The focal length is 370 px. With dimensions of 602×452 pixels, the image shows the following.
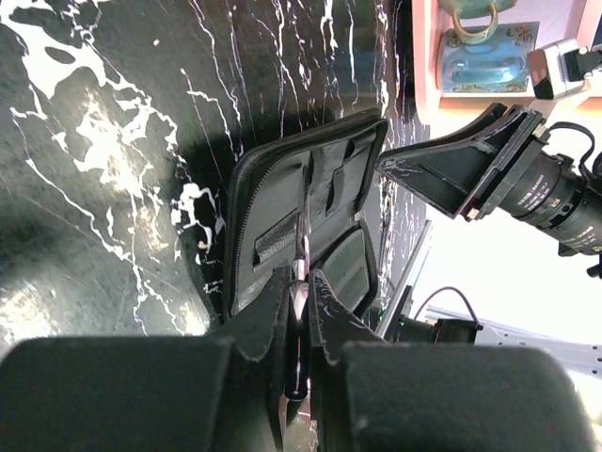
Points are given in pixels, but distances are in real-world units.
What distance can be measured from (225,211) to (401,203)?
41.8 cm

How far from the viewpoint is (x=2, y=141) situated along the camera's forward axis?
11.7 cm

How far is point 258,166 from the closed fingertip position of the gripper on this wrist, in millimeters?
80

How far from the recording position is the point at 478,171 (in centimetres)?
30.6

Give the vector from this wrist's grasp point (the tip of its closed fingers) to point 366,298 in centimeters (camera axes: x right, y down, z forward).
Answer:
(7.9, 6.3, 29.1)

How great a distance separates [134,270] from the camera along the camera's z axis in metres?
0.169

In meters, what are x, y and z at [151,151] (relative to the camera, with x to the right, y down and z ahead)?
(-0.069, -0.036, 0.166)

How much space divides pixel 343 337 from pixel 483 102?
579 millimetres

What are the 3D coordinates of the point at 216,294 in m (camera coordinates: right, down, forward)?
(-0.052, 0.040, 0.224)

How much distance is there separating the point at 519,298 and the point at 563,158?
691 millimetres

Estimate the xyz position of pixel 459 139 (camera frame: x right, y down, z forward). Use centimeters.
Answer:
(13.8, -7.9, 32.1)

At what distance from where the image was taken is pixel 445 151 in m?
0.306

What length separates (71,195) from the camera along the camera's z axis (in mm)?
138

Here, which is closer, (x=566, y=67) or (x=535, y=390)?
(x=535, y=390)

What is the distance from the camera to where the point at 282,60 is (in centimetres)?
24.1

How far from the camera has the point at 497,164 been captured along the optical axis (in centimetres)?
28.9

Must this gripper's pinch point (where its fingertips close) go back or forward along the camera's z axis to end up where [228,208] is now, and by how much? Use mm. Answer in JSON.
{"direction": "forward", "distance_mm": 53}

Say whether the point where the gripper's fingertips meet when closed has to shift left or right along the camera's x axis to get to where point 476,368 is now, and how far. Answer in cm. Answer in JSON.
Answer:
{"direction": "right", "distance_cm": 1.7}

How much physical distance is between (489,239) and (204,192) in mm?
803

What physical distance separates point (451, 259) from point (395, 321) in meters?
0.337

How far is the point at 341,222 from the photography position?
35.9 centimetres

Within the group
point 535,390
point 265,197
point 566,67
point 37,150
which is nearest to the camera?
point 535,390

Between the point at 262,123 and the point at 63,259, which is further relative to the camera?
the point at 262,123

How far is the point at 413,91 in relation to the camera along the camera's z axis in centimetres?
53.6

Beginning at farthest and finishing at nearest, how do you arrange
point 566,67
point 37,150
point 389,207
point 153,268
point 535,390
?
1. point 389,207
2. point 566,67
3. point 153,268
4. point 37,150
5. point 535,390

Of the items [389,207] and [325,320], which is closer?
[325,320]

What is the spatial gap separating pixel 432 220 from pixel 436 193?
598 mm
